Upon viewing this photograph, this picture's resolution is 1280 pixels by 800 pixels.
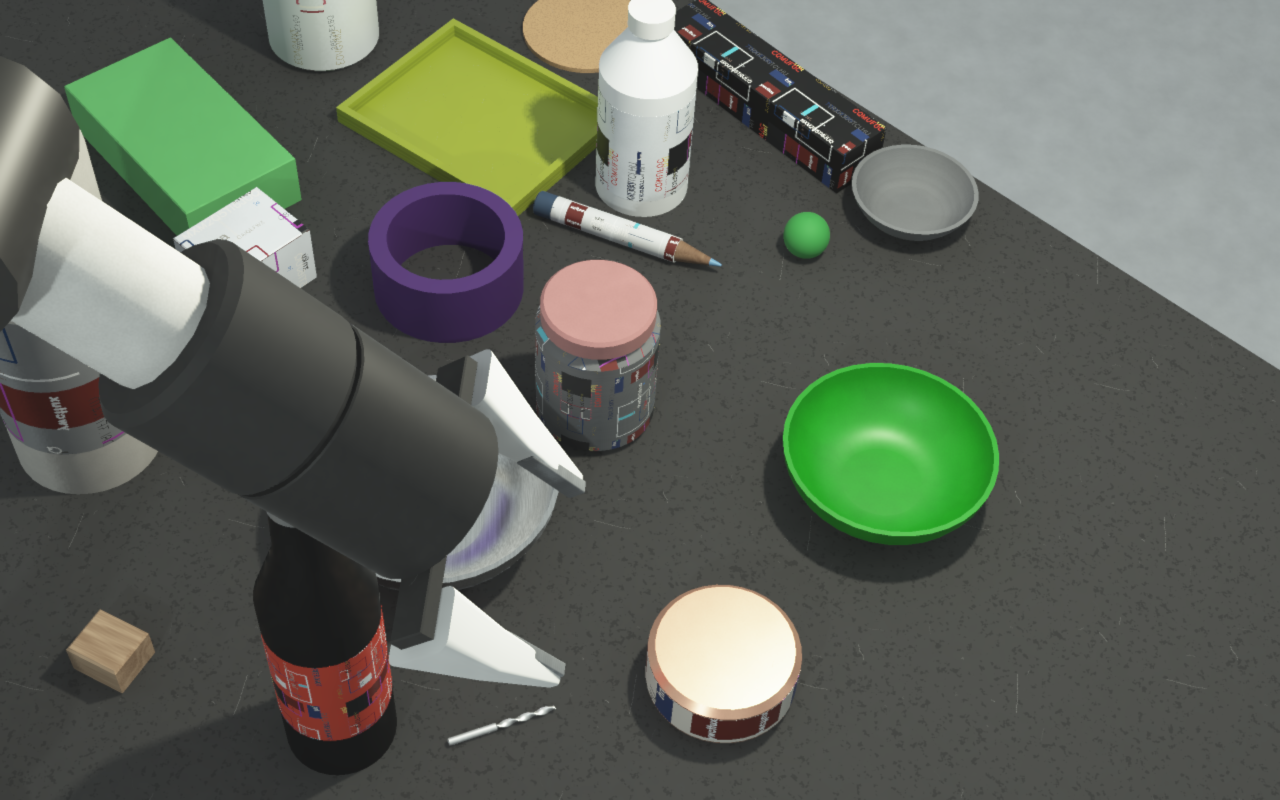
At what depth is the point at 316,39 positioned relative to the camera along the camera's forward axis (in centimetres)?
124.7

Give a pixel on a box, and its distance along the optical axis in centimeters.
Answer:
[777, 96], 122.5 centimeters

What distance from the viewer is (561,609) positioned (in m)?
1.00

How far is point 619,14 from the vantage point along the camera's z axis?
132.6 centimetres

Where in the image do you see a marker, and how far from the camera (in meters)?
[618,230], 1.169 meters

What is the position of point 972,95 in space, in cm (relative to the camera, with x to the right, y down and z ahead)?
(50.9, -46.6, 265.2)

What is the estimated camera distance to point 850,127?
120.8 centimetres

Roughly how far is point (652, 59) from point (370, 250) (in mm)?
217

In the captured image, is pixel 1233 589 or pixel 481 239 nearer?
pixel 1233 589

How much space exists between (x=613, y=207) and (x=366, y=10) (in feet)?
0.79

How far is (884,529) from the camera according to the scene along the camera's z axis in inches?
40.87

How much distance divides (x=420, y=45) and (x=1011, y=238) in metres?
0.45

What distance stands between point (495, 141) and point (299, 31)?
16.3 cm

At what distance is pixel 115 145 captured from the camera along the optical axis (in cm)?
117.3

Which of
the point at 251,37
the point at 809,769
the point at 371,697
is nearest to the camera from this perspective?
the point at 371,697

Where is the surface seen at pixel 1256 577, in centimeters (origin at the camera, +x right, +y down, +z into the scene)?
(36.8, 10.6, 103.4)

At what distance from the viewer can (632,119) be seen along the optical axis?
1.13m

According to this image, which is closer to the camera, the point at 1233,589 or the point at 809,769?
the point at 809,769

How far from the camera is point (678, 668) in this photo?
0.94 meters
